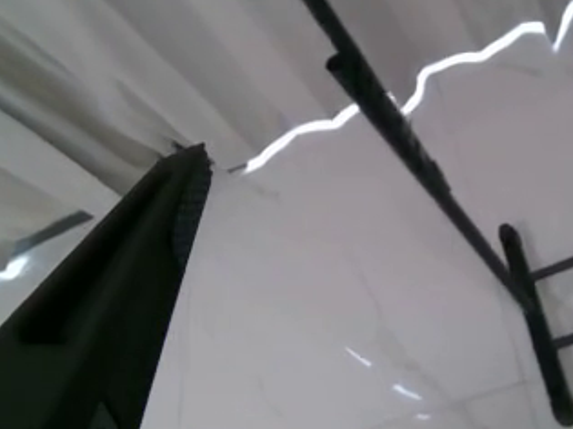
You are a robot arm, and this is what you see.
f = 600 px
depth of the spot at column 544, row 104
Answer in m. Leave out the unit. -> 1.33
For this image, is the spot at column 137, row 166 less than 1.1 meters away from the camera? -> no
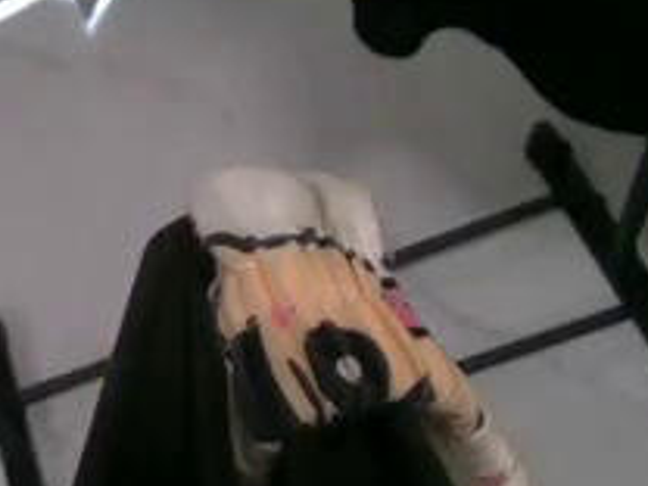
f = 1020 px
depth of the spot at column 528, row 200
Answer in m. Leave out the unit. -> 1.31
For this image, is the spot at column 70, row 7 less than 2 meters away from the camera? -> yes
